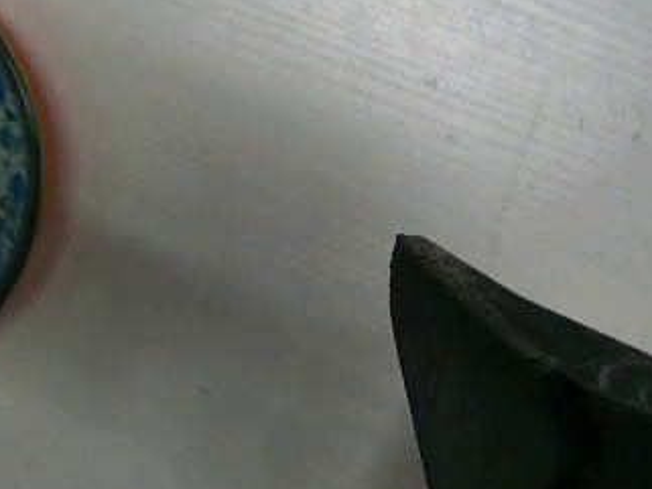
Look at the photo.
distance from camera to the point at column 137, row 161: 10.7 inches
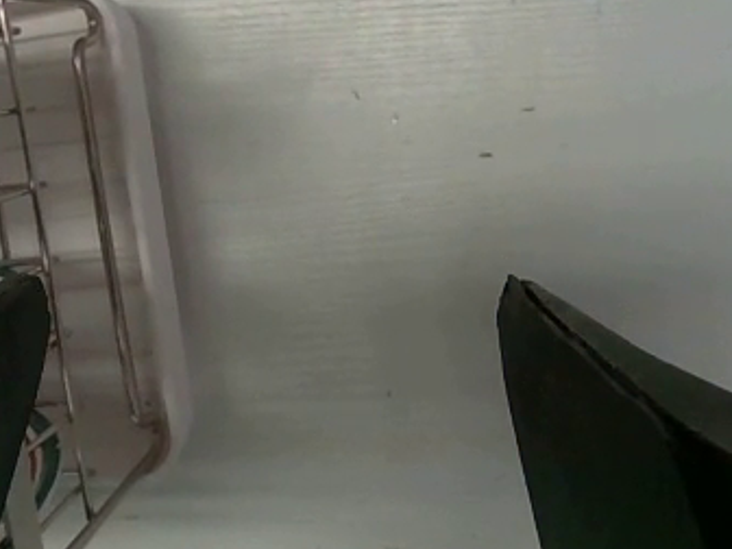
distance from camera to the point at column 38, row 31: 12.2 inches
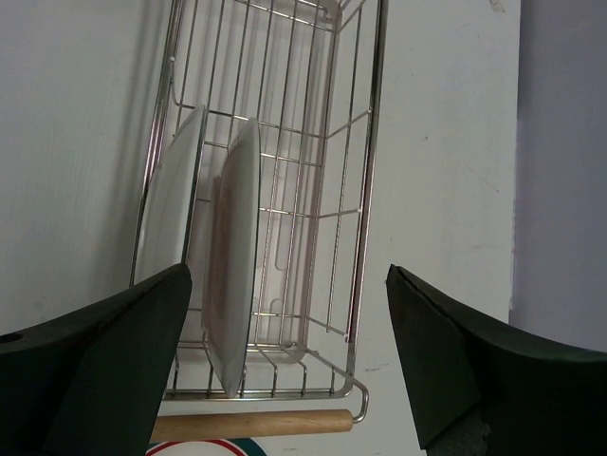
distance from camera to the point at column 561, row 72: 21.0 inches
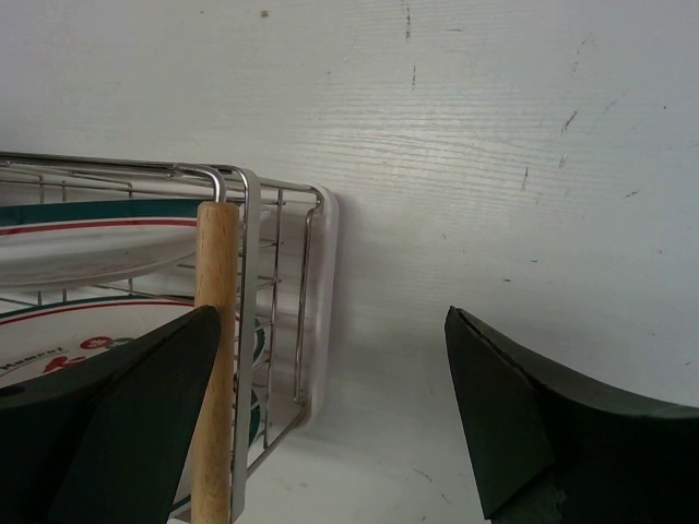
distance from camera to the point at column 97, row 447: 3.1 inches
